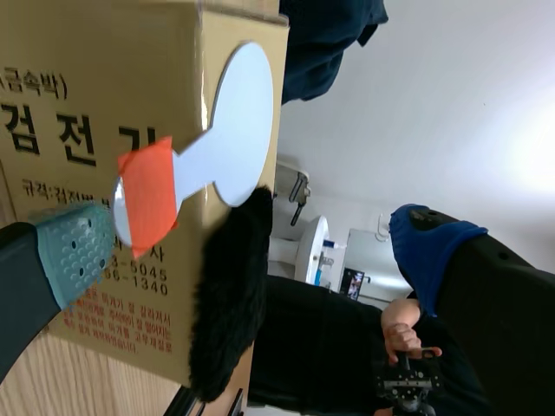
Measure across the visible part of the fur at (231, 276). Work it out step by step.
Actual span ≈ 9.3 cm
Endpoints: (221, 392), (238, 207)
Span in pixels = √((238 − 221)² + (392 − 207)²) = 186 px
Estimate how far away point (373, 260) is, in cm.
285.3
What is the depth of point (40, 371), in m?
0.195
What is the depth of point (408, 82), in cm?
139.3
